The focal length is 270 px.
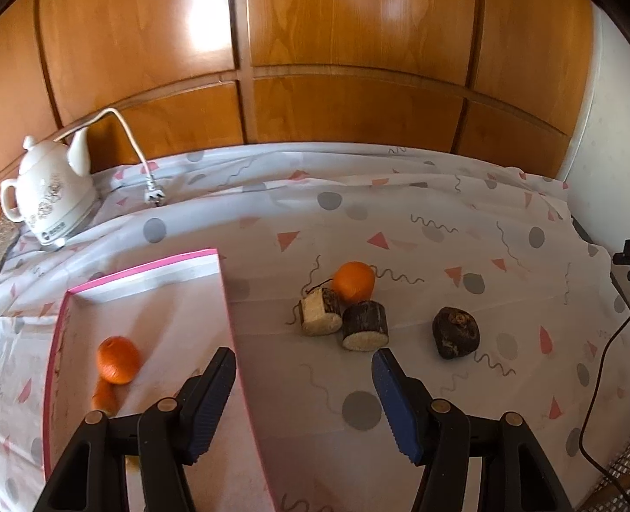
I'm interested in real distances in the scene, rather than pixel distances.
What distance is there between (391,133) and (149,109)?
1.378 ft

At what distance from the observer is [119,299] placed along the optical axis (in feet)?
0.72

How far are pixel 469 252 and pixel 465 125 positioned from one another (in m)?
0.29

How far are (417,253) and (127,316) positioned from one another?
0.32 meters

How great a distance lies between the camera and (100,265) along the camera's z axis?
0.26m

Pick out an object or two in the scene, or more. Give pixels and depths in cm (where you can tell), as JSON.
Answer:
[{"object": "tray", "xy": [218, 293]}, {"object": "orange", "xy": [119, 359], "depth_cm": 14.8}]

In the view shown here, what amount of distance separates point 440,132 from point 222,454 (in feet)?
1.83

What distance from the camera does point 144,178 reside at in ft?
1.27

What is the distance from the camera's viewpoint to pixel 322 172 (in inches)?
15.65

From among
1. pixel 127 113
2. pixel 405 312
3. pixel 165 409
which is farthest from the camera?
pixel 127 113

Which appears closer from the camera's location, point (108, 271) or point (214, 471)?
point (214, 471)

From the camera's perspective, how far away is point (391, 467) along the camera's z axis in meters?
0.14

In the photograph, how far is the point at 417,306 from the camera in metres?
0.24

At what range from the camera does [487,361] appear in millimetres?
195

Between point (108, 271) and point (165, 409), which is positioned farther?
point (108, 271)

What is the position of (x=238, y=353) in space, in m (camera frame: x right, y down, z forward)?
(-0.061, 0.077, 0.196)

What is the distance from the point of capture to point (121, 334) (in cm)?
19.3

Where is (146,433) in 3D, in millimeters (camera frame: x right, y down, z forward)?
(-47, 48, 50)
